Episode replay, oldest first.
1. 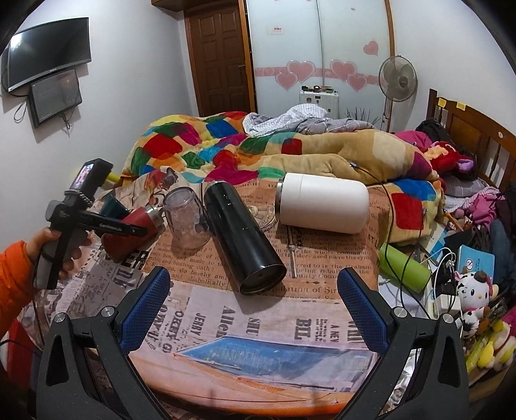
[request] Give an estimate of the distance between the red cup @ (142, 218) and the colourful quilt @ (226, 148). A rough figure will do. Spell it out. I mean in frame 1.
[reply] Five hundred twenty-three millimetres
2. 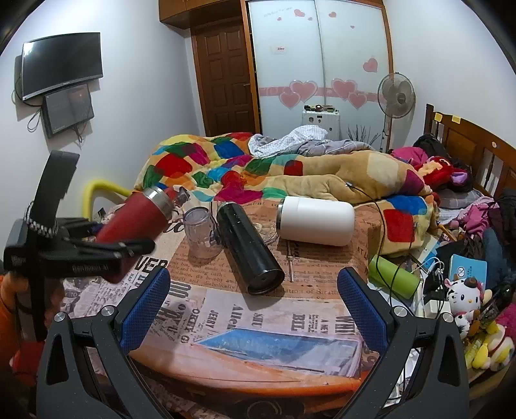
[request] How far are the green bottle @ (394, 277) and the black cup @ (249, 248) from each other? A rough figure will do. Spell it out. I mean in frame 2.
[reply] Three hundred ninety millimetres
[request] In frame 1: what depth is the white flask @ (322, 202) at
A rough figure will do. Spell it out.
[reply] Two hundred sixty-three millimetres
